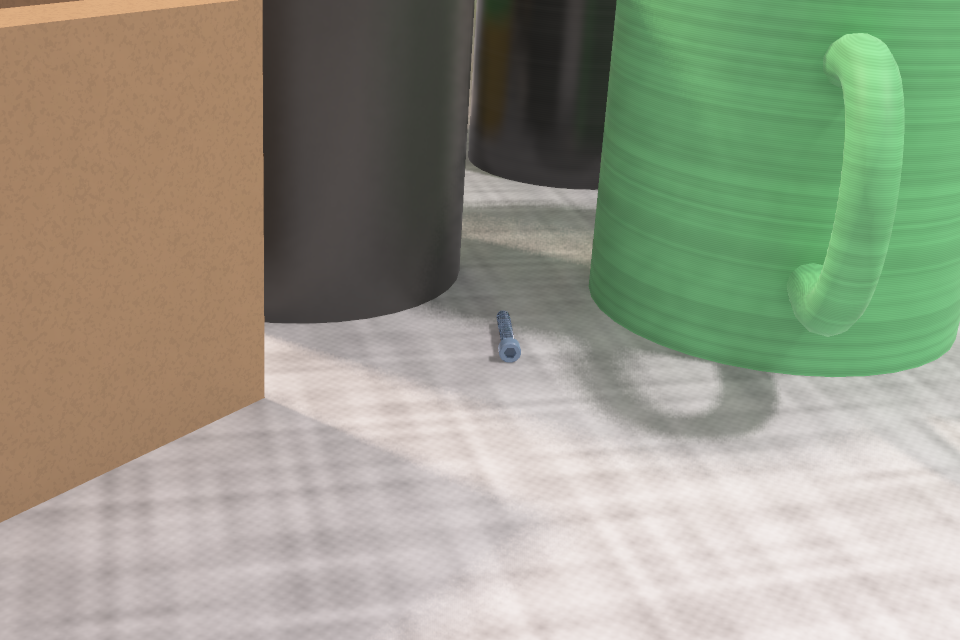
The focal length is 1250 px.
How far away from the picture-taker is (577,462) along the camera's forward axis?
223 millimetres

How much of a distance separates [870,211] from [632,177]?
7.0 centimetres

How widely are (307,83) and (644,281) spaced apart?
0.084 meters

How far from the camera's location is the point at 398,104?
0.264 m

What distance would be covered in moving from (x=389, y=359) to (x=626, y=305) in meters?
0.057

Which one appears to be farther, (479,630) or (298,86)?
(298,86)

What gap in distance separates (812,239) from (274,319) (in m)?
0.115

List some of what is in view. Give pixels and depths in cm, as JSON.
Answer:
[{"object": "mug", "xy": [767, 180], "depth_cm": 25.1}]

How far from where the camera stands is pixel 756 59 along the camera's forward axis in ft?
0.800

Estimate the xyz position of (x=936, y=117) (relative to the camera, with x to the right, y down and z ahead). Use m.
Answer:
(0.090, -0.040, 0.247)

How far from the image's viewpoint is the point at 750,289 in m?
0.260

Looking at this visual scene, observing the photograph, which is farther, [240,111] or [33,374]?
[240,111]

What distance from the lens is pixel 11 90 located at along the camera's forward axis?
17.5cm

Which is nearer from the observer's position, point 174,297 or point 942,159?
point 174,297

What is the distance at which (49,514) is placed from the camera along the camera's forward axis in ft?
0.646

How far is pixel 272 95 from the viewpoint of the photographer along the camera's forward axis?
0.835 feet

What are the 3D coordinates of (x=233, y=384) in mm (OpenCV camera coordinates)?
(-45, 12, 231)

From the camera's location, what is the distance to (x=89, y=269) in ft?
0.641
